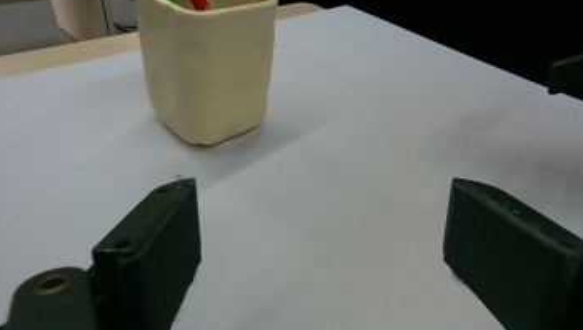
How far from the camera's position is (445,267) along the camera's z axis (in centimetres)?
24.0

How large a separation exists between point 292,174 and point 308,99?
12.4 cm

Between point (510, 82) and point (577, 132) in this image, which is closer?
point (577, 132)

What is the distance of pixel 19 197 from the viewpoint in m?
0.24

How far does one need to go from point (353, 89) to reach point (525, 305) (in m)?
0.37

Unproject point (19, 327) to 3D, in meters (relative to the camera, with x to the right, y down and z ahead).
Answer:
(-0.040, 0.024, 0.053)

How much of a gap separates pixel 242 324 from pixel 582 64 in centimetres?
30.8

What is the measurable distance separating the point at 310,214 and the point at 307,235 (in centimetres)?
2.0

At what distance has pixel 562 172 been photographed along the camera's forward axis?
34.3cm

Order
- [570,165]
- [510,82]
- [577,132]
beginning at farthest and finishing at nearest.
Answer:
[510,82]
[577,132]
[570,165]

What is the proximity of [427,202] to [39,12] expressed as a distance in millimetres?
2517

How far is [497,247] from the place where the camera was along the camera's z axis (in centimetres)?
7.9

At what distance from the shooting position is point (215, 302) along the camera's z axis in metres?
0.20

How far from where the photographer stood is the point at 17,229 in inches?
8.68

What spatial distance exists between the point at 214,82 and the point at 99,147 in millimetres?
112

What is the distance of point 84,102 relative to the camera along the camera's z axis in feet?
1.08

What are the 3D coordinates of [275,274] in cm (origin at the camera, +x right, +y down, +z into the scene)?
(-1.0, 6.7, 22.0)

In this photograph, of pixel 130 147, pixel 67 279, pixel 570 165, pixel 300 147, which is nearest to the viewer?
pixel 67 279

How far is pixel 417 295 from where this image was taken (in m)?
0.22

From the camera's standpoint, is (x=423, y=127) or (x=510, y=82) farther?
(x=510, y=82)

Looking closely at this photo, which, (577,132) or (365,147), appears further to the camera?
(577,132)

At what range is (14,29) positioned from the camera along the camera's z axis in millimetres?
1880

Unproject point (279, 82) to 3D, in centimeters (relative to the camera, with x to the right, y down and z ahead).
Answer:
(-1.4, -9.2, 40.8)
